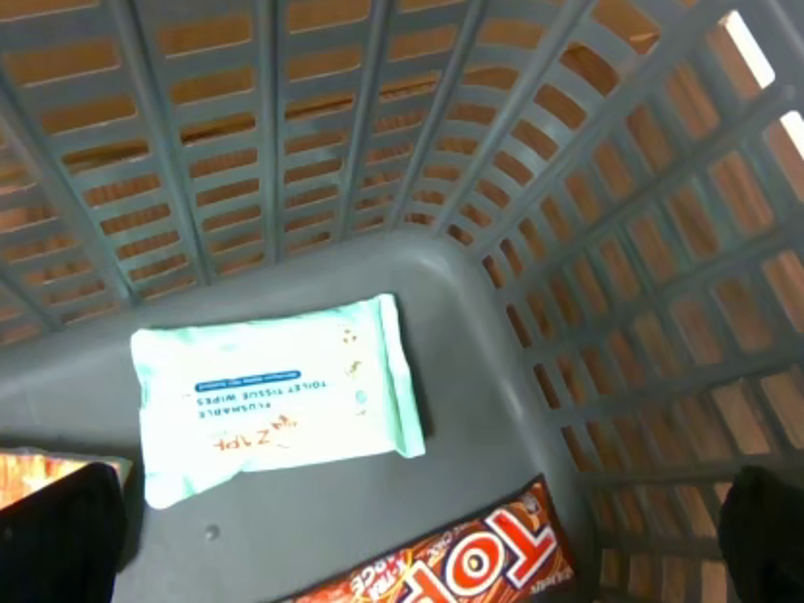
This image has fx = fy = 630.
The TCP must translate sideways to align with the pale green pouch at (273, 393), by 6.8cm to the left.
Depth-wise, along the approach, the pale green pouch at (273, 393) lies in front of the fingers by 17.3cm.
